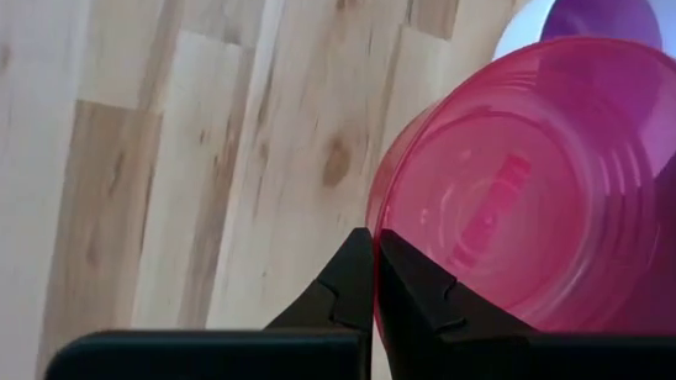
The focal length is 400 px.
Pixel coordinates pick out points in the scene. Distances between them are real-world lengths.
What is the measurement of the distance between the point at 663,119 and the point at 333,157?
17.5 centimetres

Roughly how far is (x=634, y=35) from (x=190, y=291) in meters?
0.37

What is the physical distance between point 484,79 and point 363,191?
0.520 feet

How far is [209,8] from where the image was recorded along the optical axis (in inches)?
8.97

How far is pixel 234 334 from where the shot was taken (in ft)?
0.12

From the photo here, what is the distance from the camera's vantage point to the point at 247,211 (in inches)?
9.89

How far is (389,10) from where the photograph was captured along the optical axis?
267mm

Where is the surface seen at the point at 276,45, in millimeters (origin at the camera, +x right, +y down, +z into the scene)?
(-38, -89, 244)

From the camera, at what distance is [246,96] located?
242 mm

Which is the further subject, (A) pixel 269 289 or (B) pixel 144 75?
(A) pixel 269 289

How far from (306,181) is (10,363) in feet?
0.63

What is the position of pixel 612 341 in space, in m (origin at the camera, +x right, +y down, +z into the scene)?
(0.024, 0.013, 0.035)

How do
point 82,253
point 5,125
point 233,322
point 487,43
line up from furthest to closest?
1. point 487,43
2. point 233,322
3. point 82,253
4. point 5,125

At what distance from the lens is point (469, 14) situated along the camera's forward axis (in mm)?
288

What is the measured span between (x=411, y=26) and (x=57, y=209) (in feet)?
0.80

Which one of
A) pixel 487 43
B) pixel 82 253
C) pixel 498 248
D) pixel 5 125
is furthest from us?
pixel 487 43

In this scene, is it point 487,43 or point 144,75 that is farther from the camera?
point 487,43

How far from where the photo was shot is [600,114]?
0.442ft

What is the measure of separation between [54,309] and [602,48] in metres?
0.28

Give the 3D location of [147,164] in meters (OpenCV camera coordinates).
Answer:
(-0.109, -0.015, 0.227)

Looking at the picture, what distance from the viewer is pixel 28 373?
221 millimetres

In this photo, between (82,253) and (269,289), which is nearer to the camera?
(82,253)

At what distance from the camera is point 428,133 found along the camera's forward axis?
0.13 meters
